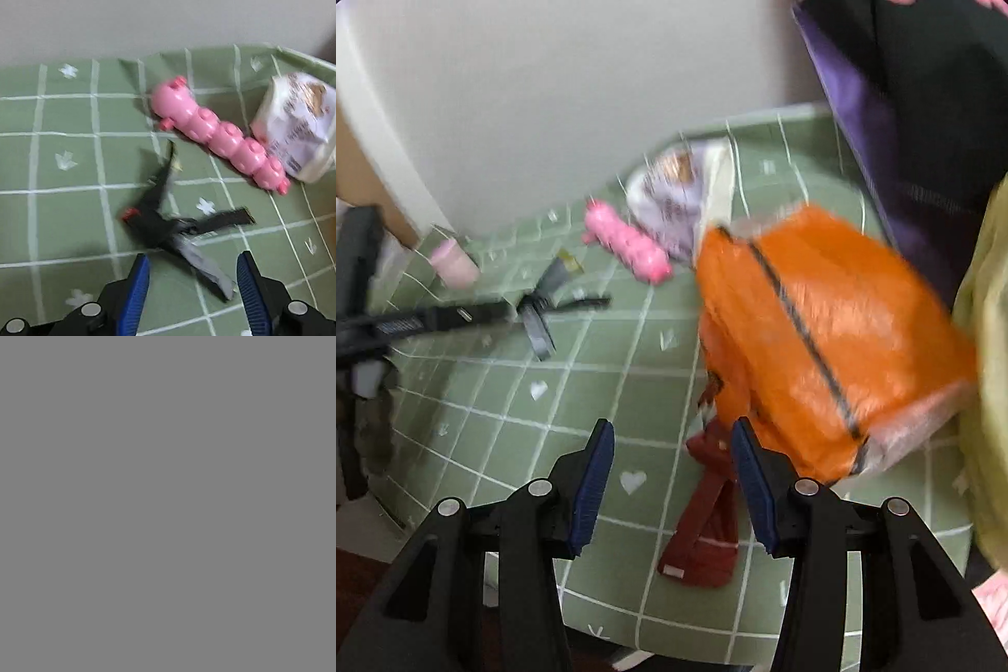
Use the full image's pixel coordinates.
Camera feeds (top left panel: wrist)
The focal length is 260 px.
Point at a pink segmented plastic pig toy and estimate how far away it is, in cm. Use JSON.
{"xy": [219, 136], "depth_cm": 20.9}
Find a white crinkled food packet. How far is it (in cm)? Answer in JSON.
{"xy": [303, 127], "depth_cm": 21.0}
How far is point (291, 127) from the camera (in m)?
0.209
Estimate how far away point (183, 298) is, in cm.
15.1
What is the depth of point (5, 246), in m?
0.123
